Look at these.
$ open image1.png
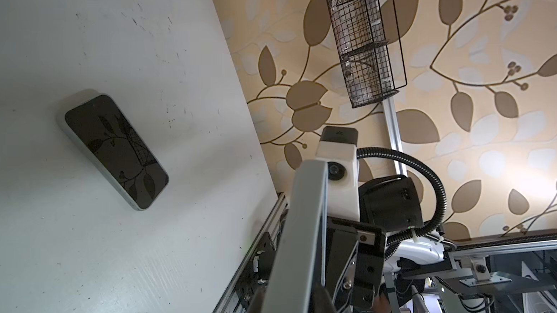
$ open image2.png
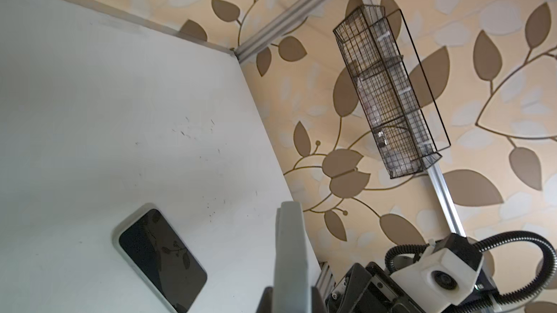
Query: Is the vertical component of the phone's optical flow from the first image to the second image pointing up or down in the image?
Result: down
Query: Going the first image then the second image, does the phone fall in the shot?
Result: yes
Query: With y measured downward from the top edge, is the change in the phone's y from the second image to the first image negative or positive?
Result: negative
